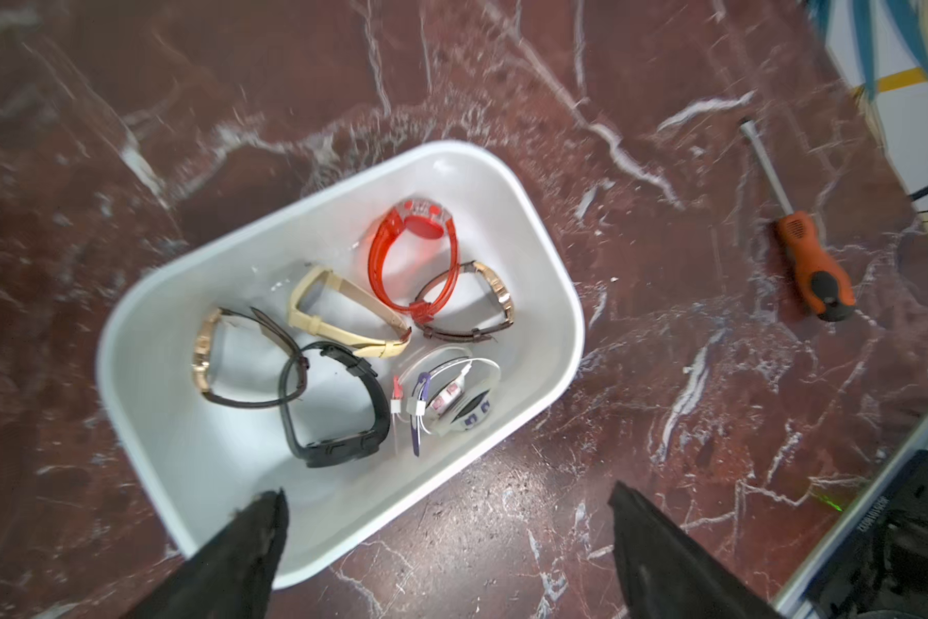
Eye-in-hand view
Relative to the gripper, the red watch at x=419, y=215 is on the left.
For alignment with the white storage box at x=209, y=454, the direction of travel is left.
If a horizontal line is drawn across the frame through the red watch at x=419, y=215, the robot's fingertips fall below it.
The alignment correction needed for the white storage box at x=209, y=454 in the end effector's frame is 6 in left and 3 in down.
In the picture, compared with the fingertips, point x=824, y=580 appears lower.
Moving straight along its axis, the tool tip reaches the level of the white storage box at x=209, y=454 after 3 in.
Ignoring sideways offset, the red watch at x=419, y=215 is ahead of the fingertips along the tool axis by 7 in.
